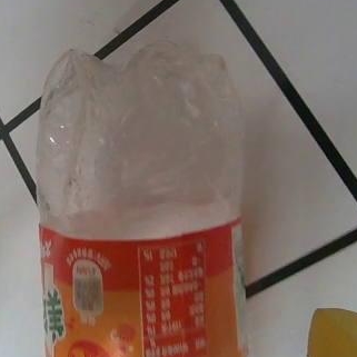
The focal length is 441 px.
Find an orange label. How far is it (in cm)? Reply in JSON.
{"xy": [139, 280], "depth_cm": 10.1}
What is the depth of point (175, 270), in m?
0.103
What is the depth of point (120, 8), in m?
0.163
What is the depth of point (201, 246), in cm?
10.6
